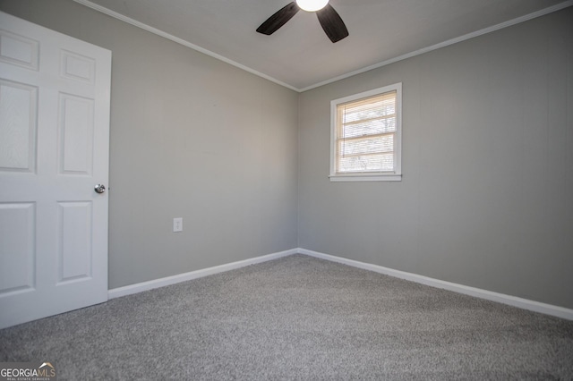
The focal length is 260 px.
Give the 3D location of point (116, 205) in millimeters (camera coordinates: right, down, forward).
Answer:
(-1427, 124, 2221)

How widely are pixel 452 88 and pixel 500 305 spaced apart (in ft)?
6.37

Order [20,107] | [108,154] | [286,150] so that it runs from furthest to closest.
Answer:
[286,150], [108,154], [20,107]

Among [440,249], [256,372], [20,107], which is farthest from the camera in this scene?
[440,249]

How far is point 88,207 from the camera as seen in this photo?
6.61ft

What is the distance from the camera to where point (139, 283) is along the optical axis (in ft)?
7.67

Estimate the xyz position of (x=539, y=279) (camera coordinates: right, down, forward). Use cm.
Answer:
(199, 70, 207)

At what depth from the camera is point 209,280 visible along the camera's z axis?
266cm

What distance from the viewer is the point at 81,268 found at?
1977mm

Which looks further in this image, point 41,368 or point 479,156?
point 479,156

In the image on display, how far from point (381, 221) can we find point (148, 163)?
8.11 feet

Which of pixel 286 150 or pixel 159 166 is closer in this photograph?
pixel 159 166

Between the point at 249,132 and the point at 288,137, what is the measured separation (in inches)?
27.2

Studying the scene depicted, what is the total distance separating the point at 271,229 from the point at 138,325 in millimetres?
1945

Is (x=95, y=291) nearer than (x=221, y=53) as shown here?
Yes

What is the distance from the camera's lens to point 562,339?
1676 millimetres

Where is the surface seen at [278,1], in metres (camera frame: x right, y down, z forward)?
(-0.06, -1.44, 2.00)

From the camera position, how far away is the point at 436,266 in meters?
2.59

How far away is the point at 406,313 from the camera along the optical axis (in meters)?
2.00

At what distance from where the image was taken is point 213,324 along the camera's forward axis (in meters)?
1.81

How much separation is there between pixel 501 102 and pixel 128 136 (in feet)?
10.5

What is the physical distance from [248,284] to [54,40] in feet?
8.00

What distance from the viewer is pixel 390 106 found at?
294 centimetres
